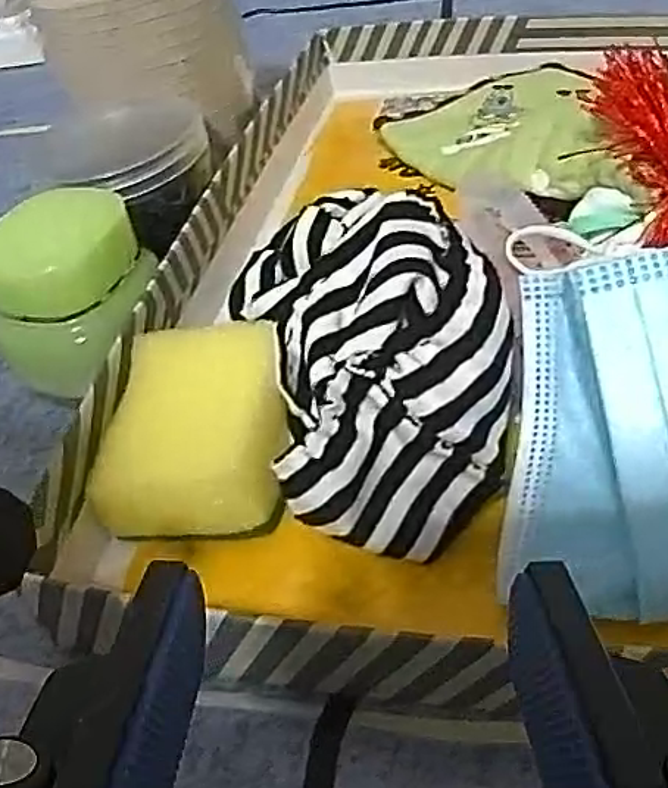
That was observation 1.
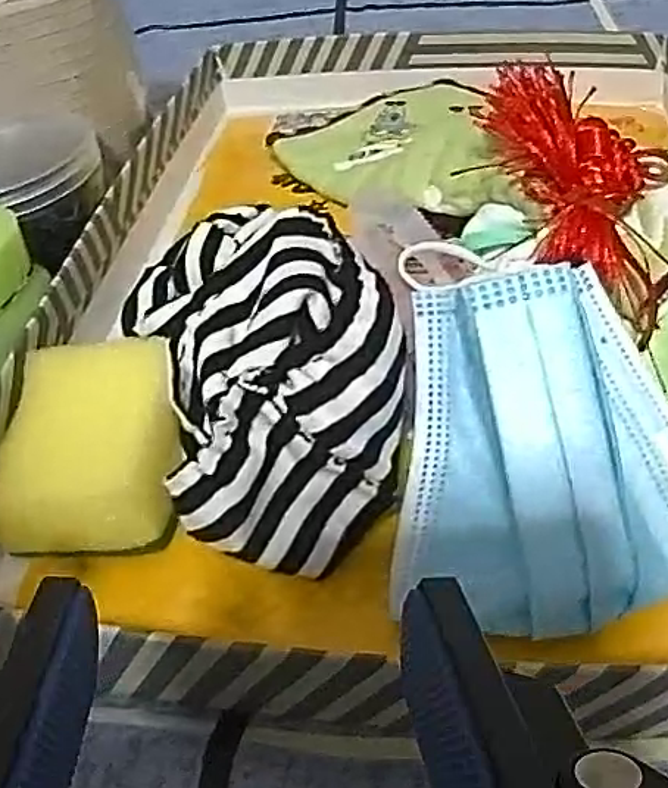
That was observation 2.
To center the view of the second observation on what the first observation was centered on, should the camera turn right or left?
left
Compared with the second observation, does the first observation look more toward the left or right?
left
